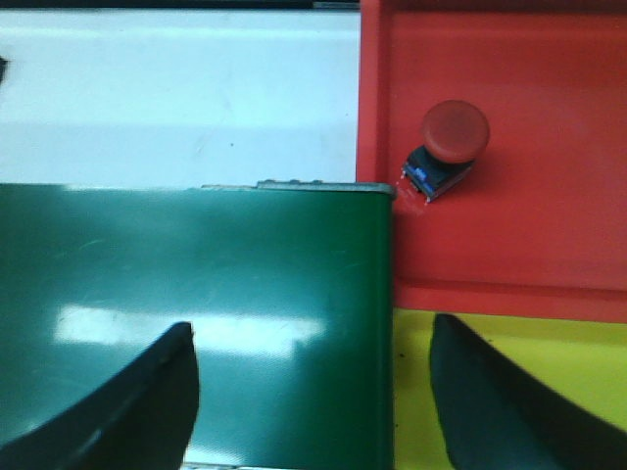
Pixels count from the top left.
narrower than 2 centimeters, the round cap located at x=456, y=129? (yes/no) no
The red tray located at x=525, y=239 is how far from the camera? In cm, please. about 32.8 centimeters
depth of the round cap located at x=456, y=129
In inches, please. about 10.8 inches
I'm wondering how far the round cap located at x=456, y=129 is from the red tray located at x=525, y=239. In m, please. about 0.104 meters
